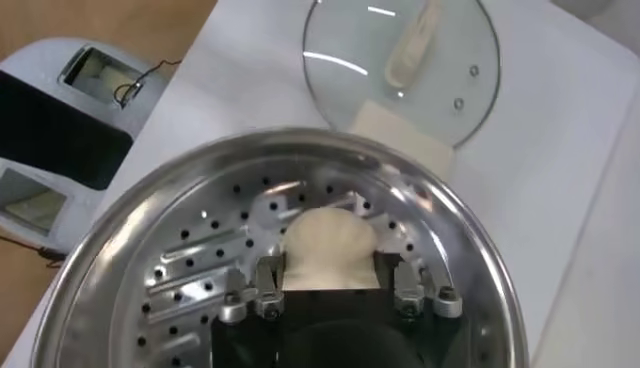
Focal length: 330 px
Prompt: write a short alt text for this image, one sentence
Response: a robot gripper holds a pale, rounded bun-like item over a shiny metal pan with holes on a white table.

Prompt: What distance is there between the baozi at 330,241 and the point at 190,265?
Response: roughly 4.6 inches

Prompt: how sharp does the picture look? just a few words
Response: a bit soft and grainy

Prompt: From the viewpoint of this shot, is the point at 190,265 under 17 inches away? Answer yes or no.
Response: yes

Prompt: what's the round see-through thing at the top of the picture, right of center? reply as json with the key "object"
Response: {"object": "glass lid"}

